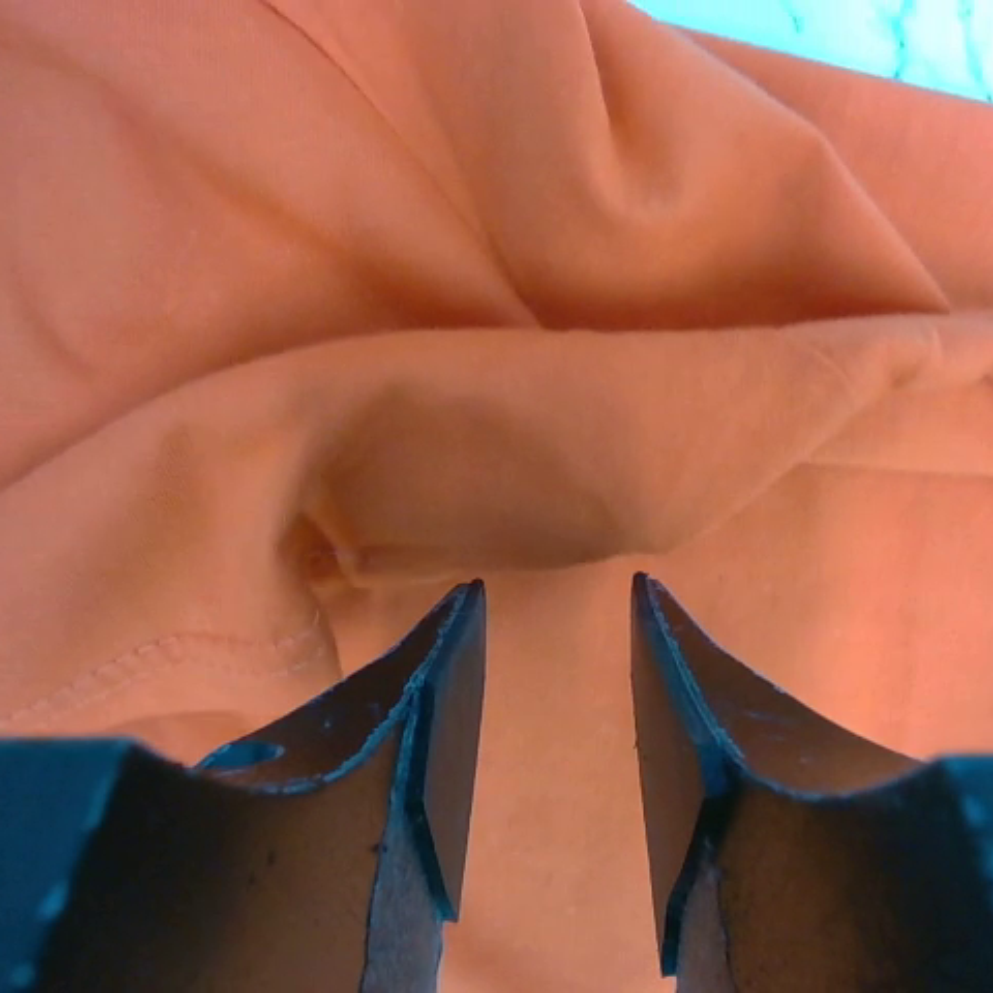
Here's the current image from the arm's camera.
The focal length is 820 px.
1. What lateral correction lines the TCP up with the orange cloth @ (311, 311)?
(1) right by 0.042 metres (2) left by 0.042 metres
2
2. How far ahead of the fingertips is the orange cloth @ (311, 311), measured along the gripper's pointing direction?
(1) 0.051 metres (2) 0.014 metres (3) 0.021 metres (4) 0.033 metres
4
